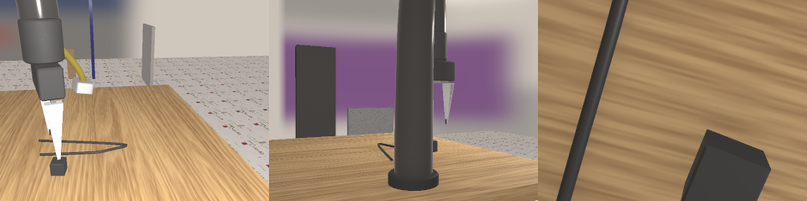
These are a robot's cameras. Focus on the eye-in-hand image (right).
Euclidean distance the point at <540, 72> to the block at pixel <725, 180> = 0.10 meters
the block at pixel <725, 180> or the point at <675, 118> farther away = the point at <675, 118>
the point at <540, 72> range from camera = 0.19 meters
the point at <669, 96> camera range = 0.19 meters
